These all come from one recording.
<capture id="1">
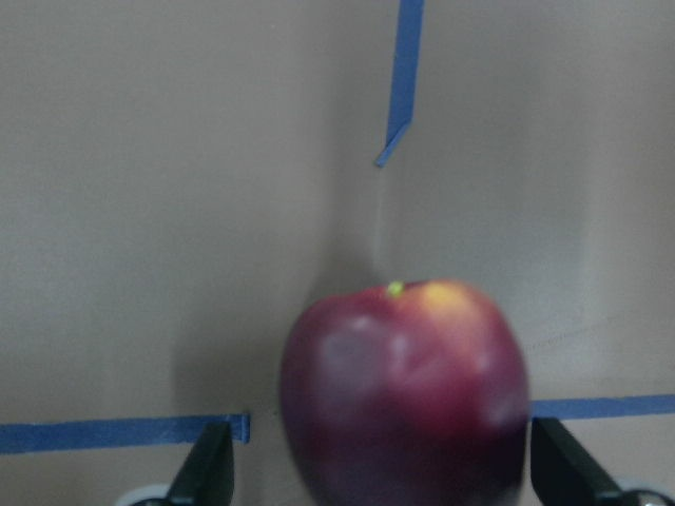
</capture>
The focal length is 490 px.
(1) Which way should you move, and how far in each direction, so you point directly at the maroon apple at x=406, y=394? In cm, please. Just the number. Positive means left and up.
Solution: [-0.8, 1.4]
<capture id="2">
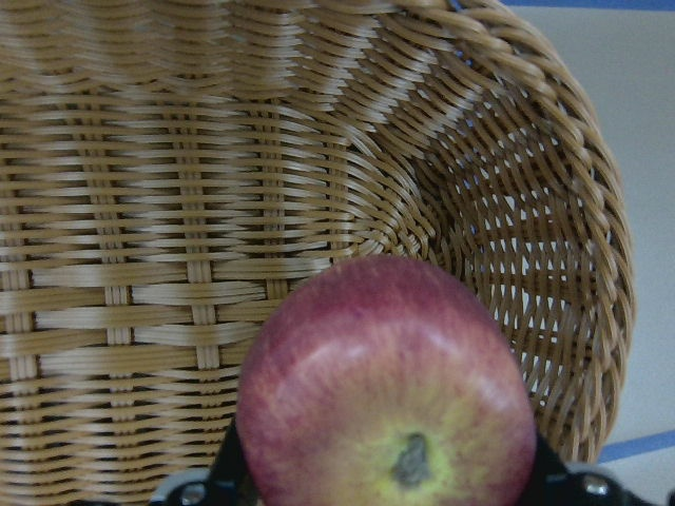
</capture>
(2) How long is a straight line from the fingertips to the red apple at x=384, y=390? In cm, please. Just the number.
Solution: 6.4
